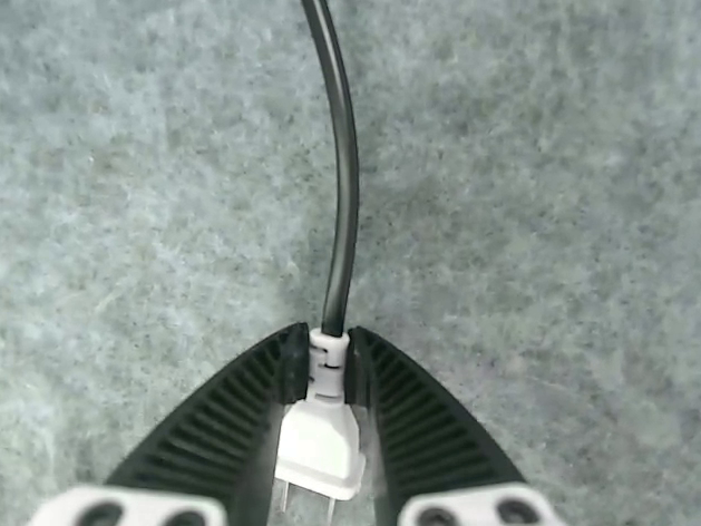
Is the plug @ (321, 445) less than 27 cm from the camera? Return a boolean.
true

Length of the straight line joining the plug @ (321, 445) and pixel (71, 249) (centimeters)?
8

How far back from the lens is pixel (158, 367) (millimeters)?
131

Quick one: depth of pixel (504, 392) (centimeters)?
13

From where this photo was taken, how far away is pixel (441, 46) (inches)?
5

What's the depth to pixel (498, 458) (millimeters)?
83

